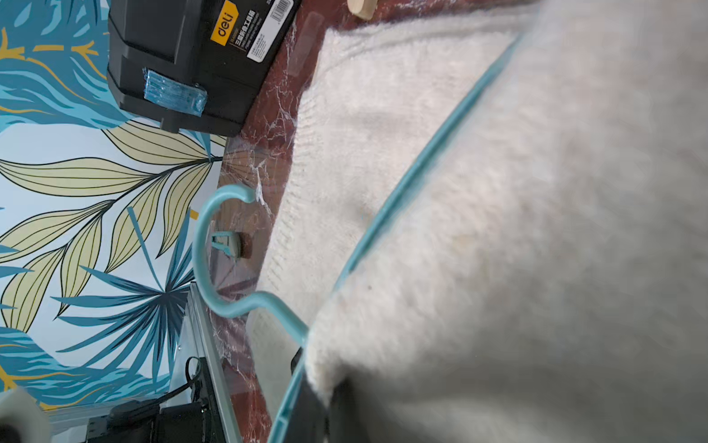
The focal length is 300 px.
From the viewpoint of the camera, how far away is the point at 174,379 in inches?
26.71

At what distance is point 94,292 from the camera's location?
56.2 cm

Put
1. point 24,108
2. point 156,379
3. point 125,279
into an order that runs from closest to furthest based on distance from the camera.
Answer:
point 24,108 → point 125,279 → point 156,379

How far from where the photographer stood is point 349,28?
0.26 metres

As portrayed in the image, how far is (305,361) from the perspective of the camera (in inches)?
3.65

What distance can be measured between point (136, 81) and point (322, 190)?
0.33 m

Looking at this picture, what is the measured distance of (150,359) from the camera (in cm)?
67.0

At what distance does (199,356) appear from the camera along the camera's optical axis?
1.743 feet

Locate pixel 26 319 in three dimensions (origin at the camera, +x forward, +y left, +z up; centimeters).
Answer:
(50.9, 61.0, -17.0)

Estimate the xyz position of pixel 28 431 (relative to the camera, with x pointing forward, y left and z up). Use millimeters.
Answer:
(114, 134, -80)

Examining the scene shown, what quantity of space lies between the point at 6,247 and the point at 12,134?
0.18m

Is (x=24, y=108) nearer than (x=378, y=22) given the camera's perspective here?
No

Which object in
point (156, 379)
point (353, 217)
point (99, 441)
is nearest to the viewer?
point (353, 217)

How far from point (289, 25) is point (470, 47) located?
0.30 meters

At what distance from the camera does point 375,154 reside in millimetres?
172

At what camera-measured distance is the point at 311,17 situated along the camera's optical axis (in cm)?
31.7

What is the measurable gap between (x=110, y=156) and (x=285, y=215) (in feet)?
1.56

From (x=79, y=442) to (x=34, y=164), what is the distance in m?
0.41

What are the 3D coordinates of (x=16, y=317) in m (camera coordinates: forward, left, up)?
(0.500, 0.620, -0.165)

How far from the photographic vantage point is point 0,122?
413 mm

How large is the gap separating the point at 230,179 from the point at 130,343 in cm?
44.7

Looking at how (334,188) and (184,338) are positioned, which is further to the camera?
(184,338)

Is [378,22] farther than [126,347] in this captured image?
No
